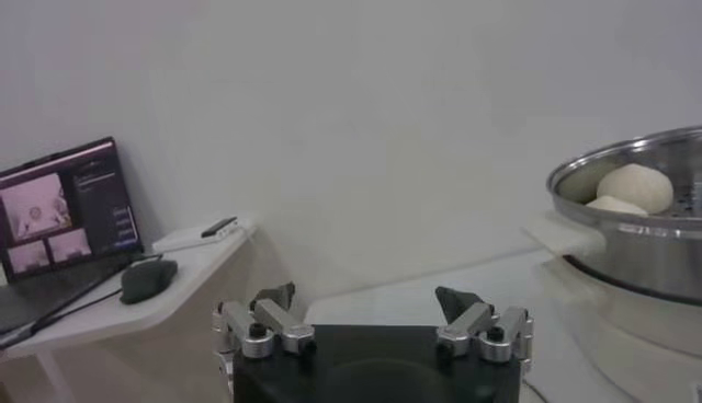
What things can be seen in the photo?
A laptop, a dark mouse, a white box-like device with a small dark item on it, white tables, a steamer with pale buns in it, and a black gripper with metal-jointed fingers.

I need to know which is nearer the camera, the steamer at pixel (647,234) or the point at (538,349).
The steamer at pixel (647,234)

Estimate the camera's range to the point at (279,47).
67.5 cm

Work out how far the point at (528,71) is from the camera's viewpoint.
63.5 cm

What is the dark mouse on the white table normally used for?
Controlling a computer's pointer

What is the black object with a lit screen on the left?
A laptop

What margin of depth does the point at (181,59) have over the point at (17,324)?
17.7 cm

